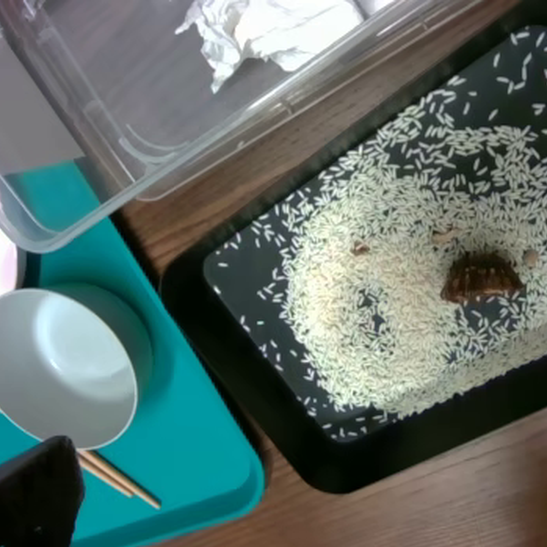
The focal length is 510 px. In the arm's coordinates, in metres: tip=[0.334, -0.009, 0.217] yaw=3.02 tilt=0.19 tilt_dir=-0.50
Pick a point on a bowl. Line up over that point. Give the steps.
Bowl: at (61, 350)
Where the gripper would land: (389, 210)
Error right in the picture ~ -0.239 m
Error up in the picture ~ -0.117 m
Picture right, in the arm's axes = (cos(yaw), sin(yaw)) = (cos(3.02), sin(3.02)) = (-0.993, 0.121)
Picture up, in the arm's axes = (-sin(yaw), cos(yaw)) = (-0.121, -0.993)
Move = error right * picture right + error up * picture up = -0.239 * (-0.993, 0.121) + (-0.117) * (-0.121, -0.993) = (0.251, 0.087) m
Target = tip + move = (0.334, -0.009) + (0.251, 0.087) = (0.585, 0.078) m
Length of the move = sqrt(0.251**2 + 0.087**2) = 0.266 m
Lined up before moving (within 0.02 m)? 0.266 >= 0.02, so no
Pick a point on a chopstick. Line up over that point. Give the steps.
Chopstick: at (107, 472)
Where the gripper would land: (389, 210)
Error right in the picture ~ -0.216 m
Error up in the picture ~ -0.225 m
Picture right, in the arm's axes = (cos(yaw), sin(yaw)) = (cos(3.02), sin(3.02)) = (-0.993, 0.121)
Picture up, in the arm's axes = (-sin(yaw), cos(yaw)) = (-0.121, -0.993)
Move = error right * picture right + error up * picture up = -0.216 * (-0.993, 0.121) + (-0.225) * (-0.121, -0.993) = (0.242, 0.197) m
Target = tip + move = (0.334, -0.009) + (0.242, 0.197) = (0.576, 0.188) m
Length of the move = sqrt(0.242**2 + 0.197**2) = 0.312 m
Lined up before moving (within 0.02 m)? 0.312 >= 0.02, so no
